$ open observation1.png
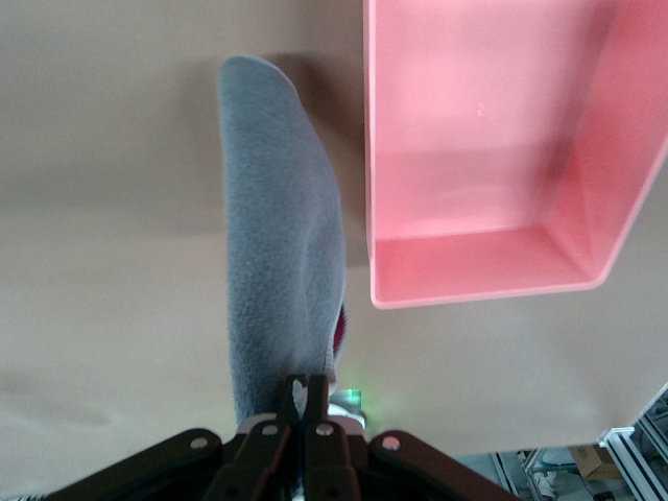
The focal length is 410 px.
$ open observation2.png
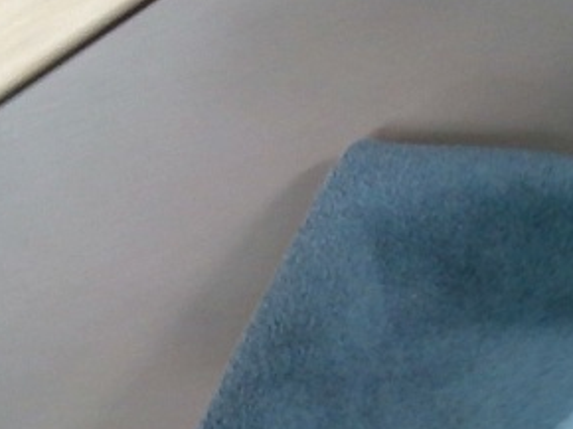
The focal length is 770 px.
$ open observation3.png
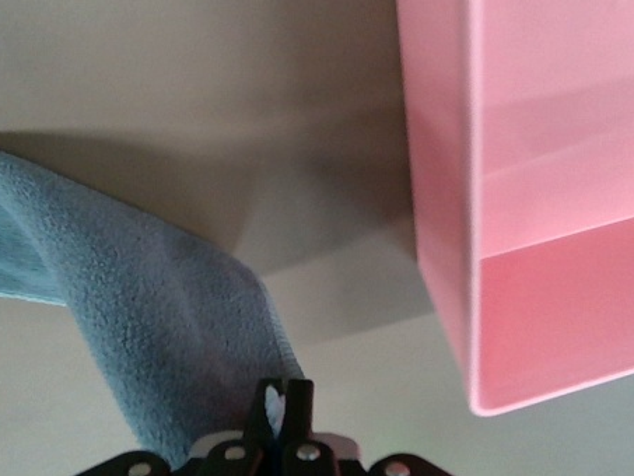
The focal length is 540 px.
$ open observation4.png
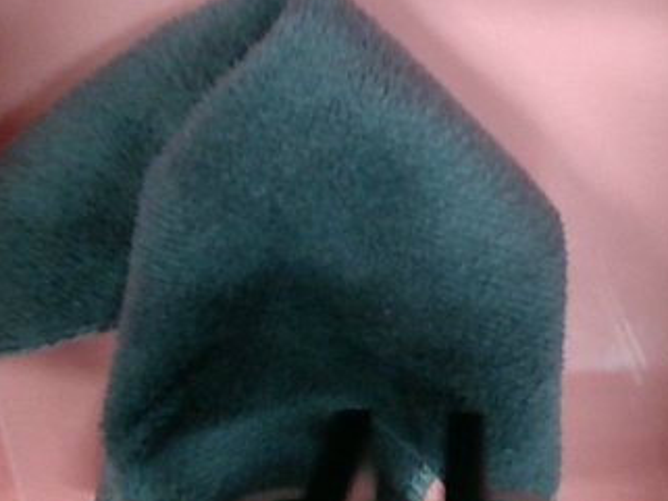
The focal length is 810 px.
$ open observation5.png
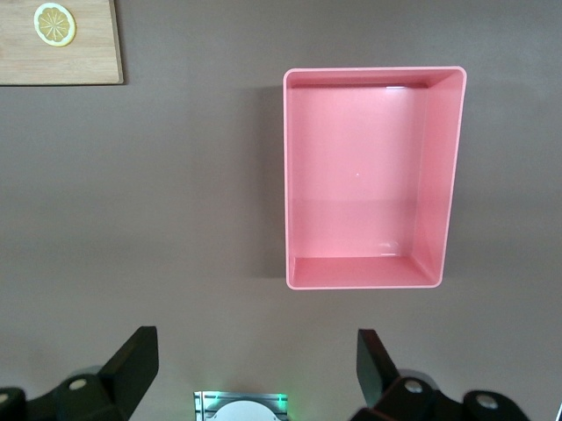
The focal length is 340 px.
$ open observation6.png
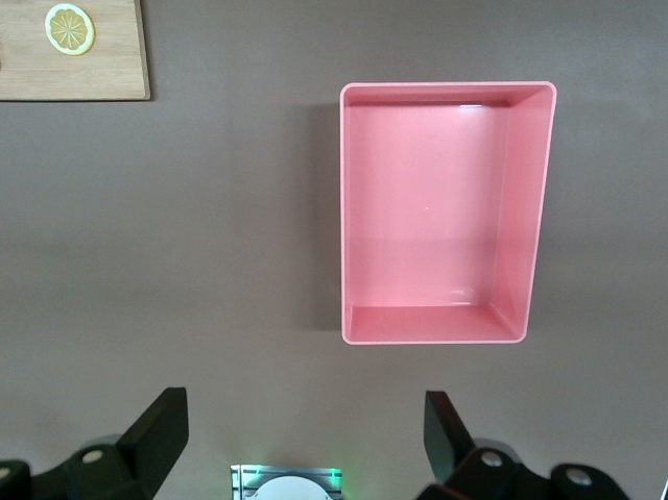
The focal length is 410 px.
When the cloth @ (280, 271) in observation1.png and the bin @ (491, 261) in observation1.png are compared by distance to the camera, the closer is the cloth.
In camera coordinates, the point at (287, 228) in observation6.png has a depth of 58.9 centimetres.
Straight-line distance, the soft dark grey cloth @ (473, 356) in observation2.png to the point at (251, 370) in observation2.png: 7.3 centimetres.
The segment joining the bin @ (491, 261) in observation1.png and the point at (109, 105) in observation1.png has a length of 40.9 centimetres.
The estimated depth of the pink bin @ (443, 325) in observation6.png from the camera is 56.1 centimetres.
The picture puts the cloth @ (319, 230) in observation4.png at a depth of 15.1 centimetres.
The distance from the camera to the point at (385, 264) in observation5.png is 58.9 centimetres.
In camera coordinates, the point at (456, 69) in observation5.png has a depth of 43.8 centimetres.
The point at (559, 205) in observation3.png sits 33.3 centimetres from the camera.
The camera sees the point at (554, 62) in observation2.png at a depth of 23.6 centimetres.
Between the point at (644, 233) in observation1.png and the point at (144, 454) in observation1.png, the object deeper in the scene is the point at (644, 233) in observation1.png.
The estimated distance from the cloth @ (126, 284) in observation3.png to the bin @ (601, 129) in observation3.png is 26.8 centimetres.
